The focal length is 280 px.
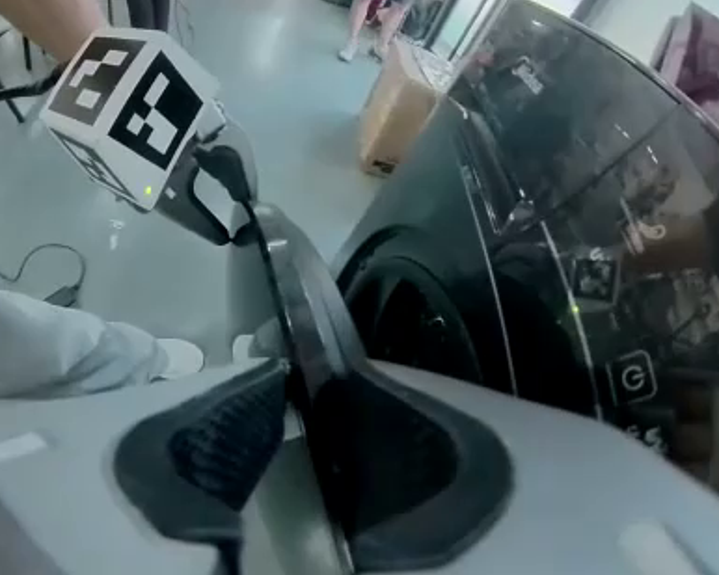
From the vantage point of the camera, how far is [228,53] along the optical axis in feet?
3.975

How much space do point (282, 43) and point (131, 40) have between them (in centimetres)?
214.1

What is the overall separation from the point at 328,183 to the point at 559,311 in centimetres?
108.2

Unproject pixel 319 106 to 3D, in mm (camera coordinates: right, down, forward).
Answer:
(-195, -959, 1293)

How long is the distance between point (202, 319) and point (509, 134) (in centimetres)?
80.9

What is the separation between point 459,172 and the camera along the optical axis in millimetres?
240

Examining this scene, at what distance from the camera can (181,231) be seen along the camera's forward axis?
0.782 m

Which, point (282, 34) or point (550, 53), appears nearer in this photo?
point (550, 53)

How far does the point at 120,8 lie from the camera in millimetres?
948

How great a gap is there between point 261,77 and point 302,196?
890mm

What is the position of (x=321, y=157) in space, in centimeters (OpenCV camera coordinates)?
(-16.1, -57.3, 114.7)

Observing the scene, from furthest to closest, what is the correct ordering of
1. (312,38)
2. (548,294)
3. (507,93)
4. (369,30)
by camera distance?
(369,30)
(312,38)
(507,93)
(548,294)

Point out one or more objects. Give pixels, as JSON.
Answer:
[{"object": "door", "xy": [297, 287]}]

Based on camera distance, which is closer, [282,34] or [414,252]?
[414,252]

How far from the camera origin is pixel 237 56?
4.025ft

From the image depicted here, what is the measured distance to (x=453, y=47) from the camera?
6.127 ft

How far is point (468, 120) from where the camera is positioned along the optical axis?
228mm

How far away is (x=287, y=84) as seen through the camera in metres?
1.279
